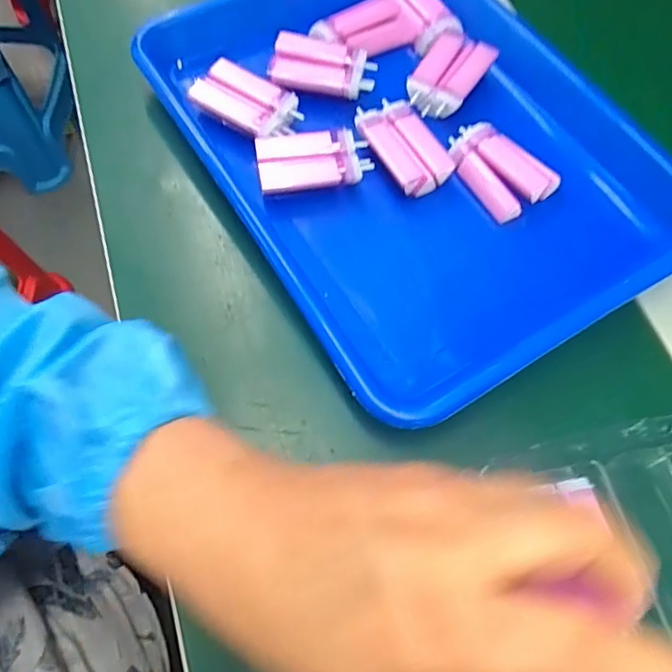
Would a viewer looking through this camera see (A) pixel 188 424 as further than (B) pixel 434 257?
No

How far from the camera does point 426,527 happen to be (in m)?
0.175

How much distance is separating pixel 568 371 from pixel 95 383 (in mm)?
281

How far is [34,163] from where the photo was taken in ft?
4.160

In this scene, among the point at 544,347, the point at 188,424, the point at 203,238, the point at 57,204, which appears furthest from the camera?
the point at 57,204

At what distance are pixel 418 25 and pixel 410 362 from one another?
0.264 m

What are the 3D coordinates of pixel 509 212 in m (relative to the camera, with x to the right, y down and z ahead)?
(0.109, -0.078, 0.363)

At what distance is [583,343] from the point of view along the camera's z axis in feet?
1.198

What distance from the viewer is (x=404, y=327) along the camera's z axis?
33.9cm

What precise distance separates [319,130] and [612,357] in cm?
23.3

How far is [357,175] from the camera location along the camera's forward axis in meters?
0.360

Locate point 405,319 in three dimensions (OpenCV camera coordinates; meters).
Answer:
(0.041, -0.010, 0.342)

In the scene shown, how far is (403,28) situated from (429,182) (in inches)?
5.73

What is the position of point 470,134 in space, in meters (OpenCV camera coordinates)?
(0.087, -0.131, 0.375)

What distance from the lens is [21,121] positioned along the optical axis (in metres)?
1.190

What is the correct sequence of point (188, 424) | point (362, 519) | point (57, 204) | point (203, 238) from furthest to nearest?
point (57, 204) > point (203, 238) > point (188, 424) > point (362, 519)

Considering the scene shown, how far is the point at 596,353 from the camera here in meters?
0.362

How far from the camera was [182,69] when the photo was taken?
418 millimetres

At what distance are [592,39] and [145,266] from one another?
6.862 ft

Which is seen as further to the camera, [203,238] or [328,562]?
[203,238]

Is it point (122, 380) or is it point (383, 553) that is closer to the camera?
point (383, 553)

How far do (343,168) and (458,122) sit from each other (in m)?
0.092

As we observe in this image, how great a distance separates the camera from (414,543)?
17.1cm
